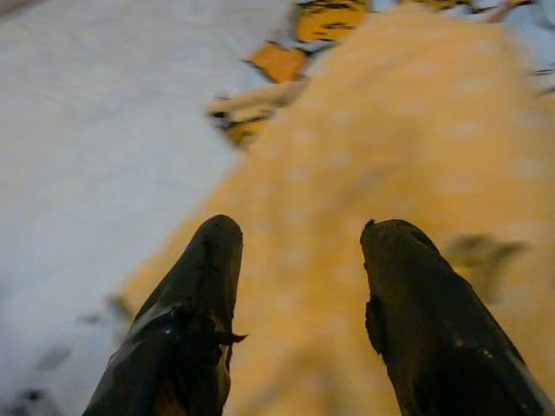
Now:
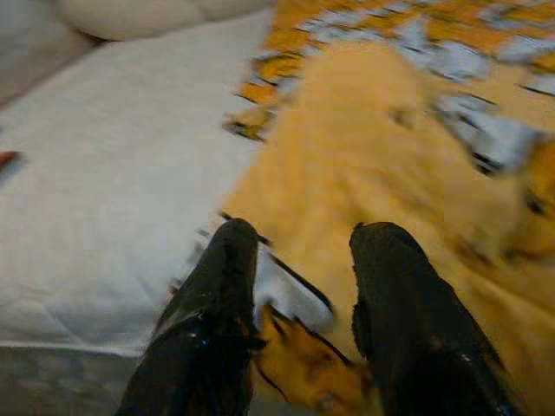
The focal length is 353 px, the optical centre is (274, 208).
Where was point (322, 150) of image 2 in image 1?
[310, 236]
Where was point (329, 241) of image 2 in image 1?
out of view
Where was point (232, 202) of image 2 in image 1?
[143, 287]
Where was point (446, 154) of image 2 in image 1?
out of view
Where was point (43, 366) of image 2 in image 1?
out of view
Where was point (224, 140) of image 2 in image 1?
[200, 140]
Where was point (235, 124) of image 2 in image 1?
[225, 114]
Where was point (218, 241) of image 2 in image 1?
on the gripper
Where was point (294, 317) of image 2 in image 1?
out of view
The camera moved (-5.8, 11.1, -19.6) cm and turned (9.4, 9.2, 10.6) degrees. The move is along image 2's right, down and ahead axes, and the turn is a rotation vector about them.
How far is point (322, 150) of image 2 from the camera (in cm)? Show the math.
In image 1: (310, 236)
Lens distortion: small
Without the rotation = (310, 236) rotated by (-9.4, -9.2, -10.6) degrees = (264, 293)
Disparity in y = 293 - 150 = 143 px
Pixels from centre = 293 - 208 = 85 px
Depth = (focal length * move down - pixels from centre * move ahead) / disparity = (353 * 11.1 - 85 * (-19.6)) / 143 = (3918.3 - (-1666)) / 143 = 5584.3 / 143 = 39.1 cm
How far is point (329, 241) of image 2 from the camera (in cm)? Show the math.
In image 1: out of view, so can't triangulate
Depth by eye ≈ 34.7 cm
